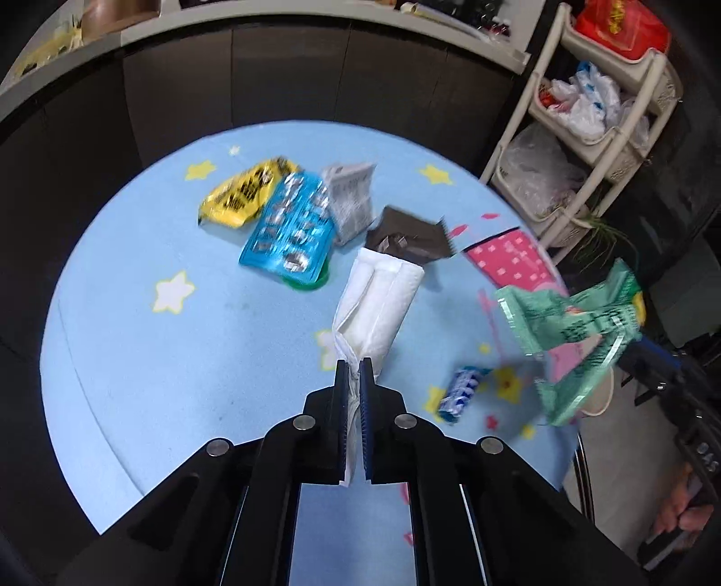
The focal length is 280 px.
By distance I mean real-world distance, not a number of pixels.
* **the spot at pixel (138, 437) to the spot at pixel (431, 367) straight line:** 8.4 in
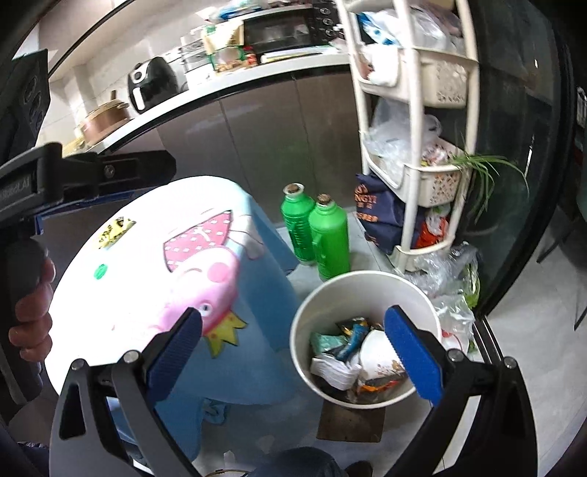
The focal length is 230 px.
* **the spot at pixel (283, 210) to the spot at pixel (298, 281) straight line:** 12.6 in
